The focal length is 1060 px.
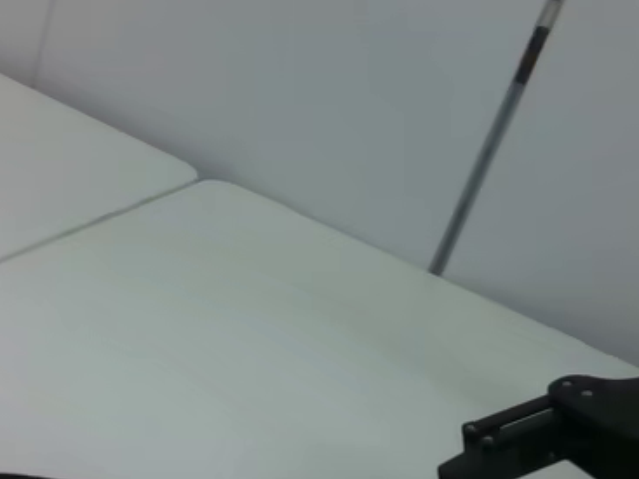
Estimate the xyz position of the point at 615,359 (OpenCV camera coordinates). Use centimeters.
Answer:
(21.4, 8.8, 79.0)

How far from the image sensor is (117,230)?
69.1cm

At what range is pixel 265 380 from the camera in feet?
1.890

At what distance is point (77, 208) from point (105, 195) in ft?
0.129

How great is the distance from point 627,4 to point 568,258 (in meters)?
0.179

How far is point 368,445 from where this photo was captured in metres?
0.551

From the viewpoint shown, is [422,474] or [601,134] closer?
[422,474]

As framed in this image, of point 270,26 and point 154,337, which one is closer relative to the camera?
point 154,337

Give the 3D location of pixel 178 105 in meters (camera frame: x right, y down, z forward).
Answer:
(-0.114, -0.109, 0.862)

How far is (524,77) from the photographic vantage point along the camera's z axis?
30.22 inches

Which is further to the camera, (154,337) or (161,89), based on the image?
(161,89)

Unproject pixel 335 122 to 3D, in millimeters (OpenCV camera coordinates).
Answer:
(12, -89, 821)

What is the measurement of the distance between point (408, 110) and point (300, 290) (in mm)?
177

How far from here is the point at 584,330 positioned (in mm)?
799

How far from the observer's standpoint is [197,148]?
865mm

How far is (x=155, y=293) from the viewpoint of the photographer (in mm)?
625

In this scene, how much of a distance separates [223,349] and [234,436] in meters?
0.089

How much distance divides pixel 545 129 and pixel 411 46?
4.45 inches

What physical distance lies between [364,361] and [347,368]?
0.82 inches

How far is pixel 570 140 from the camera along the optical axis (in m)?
0.768

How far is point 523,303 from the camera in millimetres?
808
